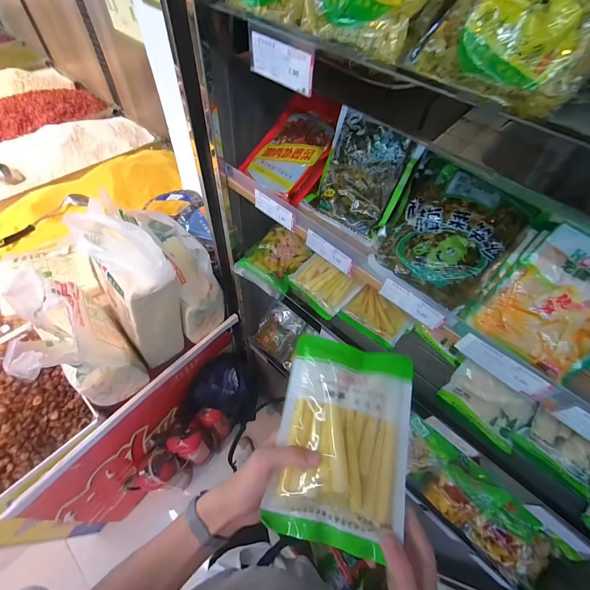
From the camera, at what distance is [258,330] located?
3.674 feet

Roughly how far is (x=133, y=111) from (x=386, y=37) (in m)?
1.61

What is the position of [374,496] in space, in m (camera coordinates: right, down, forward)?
(0.082, 0.209, 0.308)

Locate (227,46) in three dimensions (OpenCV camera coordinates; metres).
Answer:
(-0.096, -0.349, 0.422)

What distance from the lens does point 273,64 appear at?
35.6cm

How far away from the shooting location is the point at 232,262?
76.0 cm

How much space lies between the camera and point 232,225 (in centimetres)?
66.8

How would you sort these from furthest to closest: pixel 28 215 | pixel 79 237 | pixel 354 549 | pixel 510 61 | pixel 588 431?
pixel 28 215
pixel 79 237
pixel 588 431
pixel 354 549
pixel 510 61

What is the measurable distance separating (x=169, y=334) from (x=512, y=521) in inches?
41.41

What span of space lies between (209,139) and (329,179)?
21.9 centimetres

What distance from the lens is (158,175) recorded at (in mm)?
1160

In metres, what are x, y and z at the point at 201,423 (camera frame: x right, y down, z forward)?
(-0.377, 0.515, 1.179)

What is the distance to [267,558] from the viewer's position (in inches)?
21.60

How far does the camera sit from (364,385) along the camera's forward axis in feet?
1.17

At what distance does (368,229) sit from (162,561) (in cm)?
52.2

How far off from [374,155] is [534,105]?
23.6cm

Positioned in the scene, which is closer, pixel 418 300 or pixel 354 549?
pixel 354 549

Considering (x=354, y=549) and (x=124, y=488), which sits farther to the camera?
(x=124, y=488)

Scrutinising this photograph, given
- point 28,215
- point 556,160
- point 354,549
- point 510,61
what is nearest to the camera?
point 510,61

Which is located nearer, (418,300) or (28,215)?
(418,300)

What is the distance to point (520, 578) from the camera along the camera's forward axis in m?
0.78

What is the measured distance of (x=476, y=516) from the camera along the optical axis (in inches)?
32.33

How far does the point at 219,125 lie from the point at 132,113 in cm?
135.6
